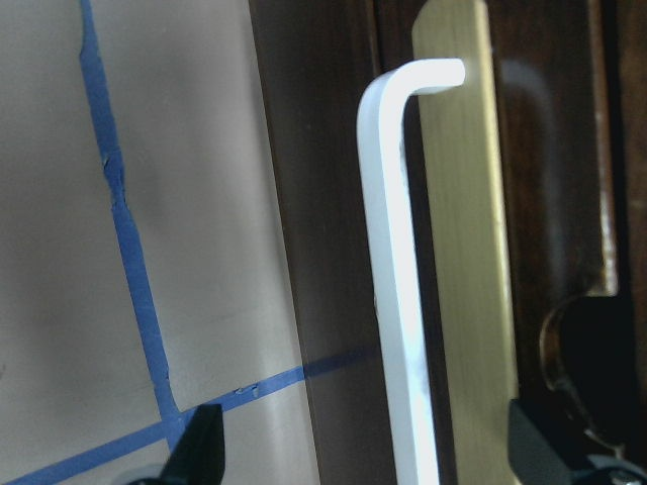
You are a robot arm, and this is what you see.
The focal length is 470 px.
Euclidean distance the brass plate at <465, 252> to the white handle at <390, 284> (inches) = 1.1
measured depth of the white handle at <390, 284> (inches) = 5.3
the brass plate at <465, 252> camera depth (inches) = 5.6
